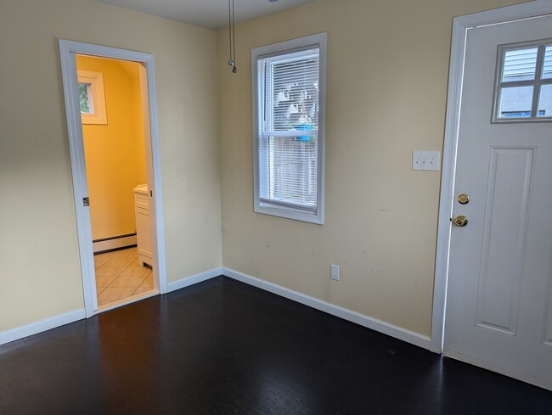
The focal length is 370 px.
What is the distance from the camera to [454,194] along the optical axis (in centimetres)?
235

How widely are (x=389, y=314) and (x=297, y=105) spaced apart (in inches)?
71.1

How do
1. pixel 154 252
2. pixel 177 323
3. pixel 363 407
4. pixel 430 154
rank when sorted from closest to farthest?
1. pixel 363 407
2. pixel 430 154
3. pixel 177 323
4. pixel 154 252

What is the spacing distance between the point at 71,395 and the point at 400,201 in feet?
7.79

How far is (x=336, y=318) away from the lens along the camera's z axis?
3057 mm

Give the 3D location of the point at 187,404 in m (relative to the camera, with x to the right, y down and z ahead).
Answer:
(-0.49, 1.10, 2.09)

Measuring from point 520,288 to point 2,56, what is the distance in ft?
11.8

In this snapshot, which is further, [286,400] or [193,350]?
[193,350]

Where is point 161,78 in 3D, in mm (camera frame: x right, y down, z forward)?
(-1018, -1150, 3334)

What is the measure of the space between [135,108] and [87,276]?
2.65 metres

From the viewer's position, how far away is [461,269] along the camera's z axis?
239cm

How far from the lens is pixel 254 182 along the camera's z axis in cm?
356

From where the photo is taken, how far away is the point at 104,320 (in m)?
3.06

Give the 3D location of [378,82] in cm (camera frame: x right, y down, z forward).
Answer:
(71, -87, 260)

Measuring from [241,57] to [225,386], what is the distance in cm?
277

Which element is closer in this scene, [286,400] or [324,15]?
[286,400]

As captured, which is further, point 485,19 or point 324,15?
point 324,15

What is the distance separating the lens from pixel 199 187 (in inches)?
148

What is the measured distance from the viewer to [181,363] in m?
2.47

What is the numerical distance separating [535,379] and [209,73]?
3.52 m

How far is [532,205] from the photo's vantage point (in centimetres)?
211

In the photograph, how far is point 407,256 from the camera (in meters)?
2.62

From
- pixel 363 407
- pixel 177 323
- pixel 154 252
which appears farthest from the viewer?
pixel 154 252
